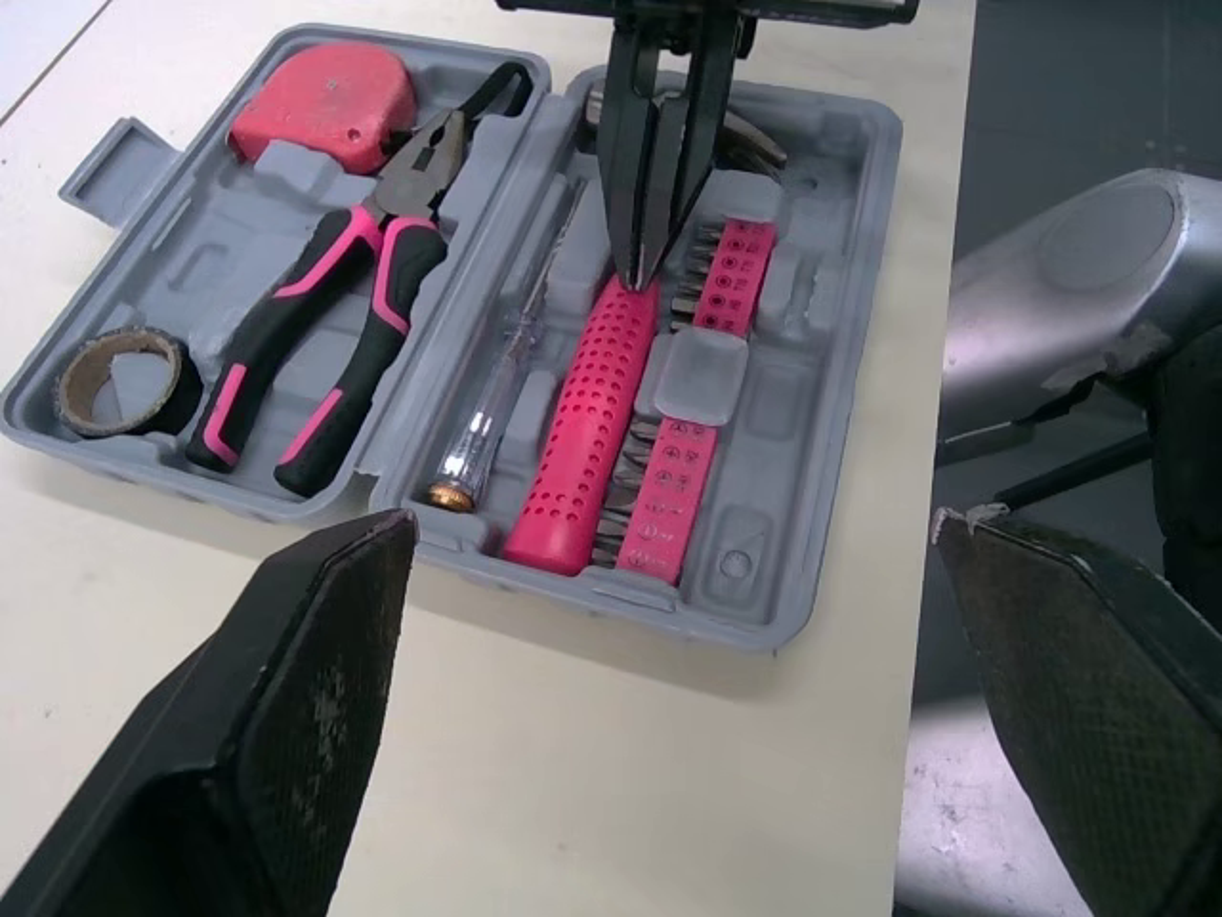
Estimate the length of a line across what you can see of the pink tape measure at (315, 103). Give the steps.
Actual size ≈ 5.9 cm
Endpoints: (255, 97), (415, 114)
Size in the image = √((415 - 255)² + (114 - 97)²) = 161 px
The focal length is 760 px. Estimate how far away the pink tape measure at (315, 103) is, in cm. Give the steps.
Distance = focal length · actual size / size in the image = 760 · 5.9 / 161 = 27.9 cm
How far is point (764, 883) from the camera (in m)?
0.172
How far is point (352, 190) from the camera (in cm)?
26.5
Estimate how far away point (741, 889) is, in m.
0.172
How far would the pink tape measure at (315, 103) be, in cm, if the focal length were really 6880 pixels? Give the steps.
Distance = focal length · actual size / size in the image = 6880 · 5.9 / 161 = 252.1 cm
